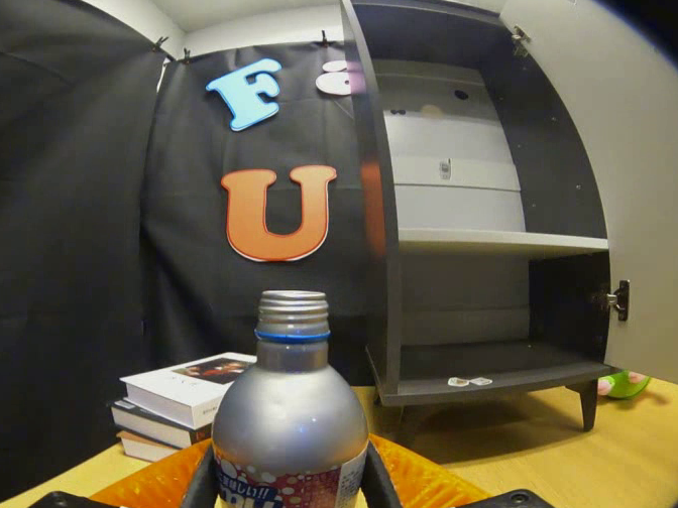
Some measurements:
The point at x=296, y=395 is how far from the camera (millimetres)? 93 mm, roughly.
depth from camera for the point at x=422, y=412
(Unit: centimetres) 34.8 cm, roughly.
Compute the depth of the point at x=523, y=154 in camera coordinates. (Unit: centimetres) The depth is 58.6 cm.
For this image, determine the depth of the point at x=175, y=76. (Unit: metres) 0.881 m from the camera.
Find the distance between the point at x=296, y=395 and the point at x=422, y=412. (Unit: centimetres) Around 32.9 cm, point to point.
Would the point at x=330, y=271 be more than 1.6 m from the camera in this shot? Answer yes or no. No
